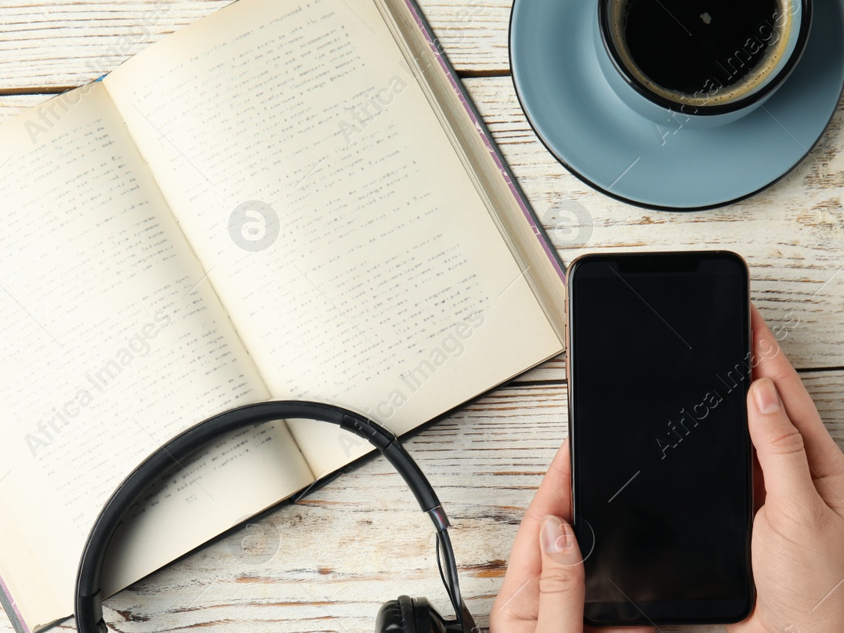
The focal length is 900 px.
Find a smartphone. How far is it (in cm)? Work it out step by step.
Position in the image: (662, 435)
Edges: (655, 254), (668, 623)
Span in pixels = √((668 - 655)² + (623 - 254)²) = 369 px
True span ≈ 15.1 cm
Distance from the camera = focal length × true span / span in pixels = 900 × 15.1 / 369 = 36.8 cm
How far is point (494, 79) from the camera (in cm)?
41.1
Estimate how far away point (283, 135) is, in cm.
39.7
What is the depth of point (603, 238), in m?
0.405
